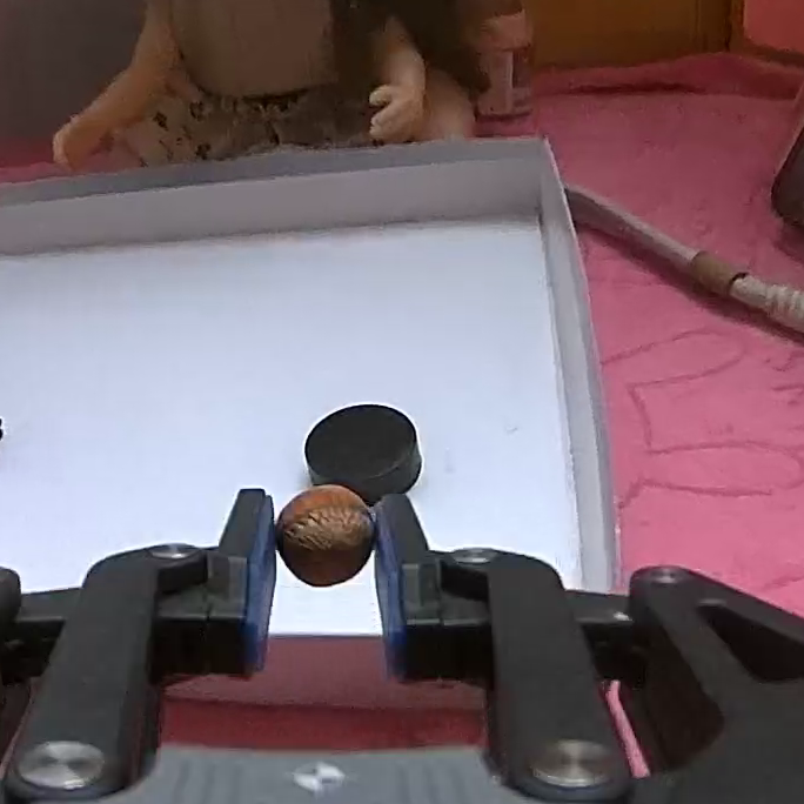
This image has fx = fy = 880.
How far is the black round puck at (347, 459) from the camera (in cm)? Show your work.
Actual span ~ 3.2 cm
Opposite edges: (308, 468), (417, 444)
Span in pixels = sqrt((417 - 308)**2 + (468 - 444)**2) = 112 px
Depth = focal length * actual span / span in pixels = 880 * 3.2 / 112 = 25.1 cm
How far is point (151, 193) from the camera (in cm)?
38.1
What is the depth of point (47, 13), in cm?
49.6
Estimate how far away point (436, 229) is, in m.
0.360
